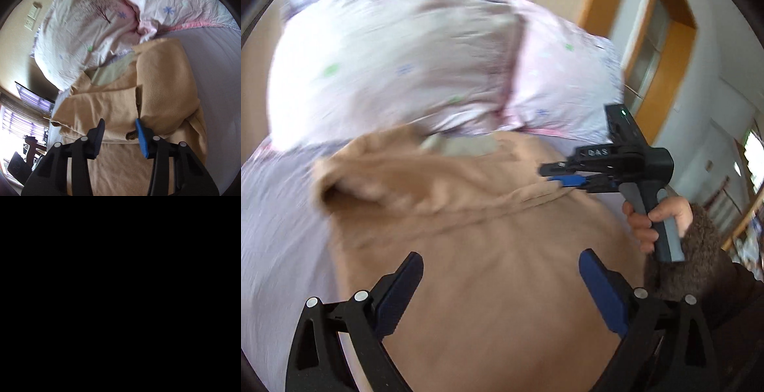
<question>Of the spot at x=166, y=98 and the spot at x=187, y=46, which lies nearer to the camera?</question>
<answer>spot at x=166, y=98</answer>
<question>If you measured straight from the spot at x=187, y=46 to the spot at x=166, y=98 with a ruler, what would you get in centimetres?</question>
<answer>14.6</answer>
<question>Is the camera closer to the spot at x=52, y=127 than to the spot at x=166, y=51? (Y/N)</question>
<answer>N</answer>
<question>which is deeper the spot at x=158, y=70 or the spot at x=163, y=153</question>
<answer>spot at x=158, y=70</answer>
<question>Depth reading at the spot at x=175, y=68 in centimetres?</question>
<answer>10.7</answer>
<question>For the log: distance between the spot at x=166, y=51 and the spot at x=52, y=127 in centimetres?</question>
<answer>61.9</answer>
